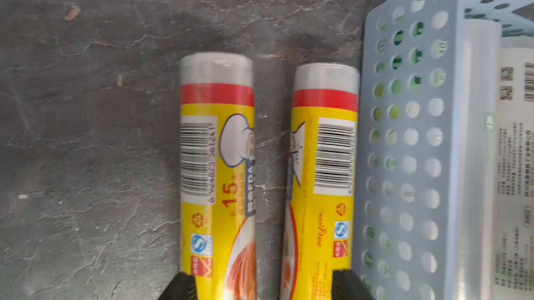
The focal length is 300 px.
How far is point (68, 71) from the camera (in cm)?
15.7
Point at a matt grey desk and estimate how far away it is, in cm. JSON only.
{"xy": [13, 121], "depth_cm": 14.7}
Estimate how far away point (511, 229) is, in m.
0.214
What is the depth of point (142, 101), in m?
0.169
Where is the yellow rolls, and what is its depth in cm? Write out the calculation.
Position in the image: (226, 215)
Endpoints: (181, 224), (254, 223)
Apparent size = √((254 - 181)² + (224 - 223)²) = 73 px
True size ≈ 3.7 cm
Depth = focal length · true size / apparent size = 300 · 3.7 / 73 = 15.2 cm
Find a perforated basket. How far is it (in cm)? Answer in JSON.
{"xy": [408, 158], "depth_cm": 16.6}
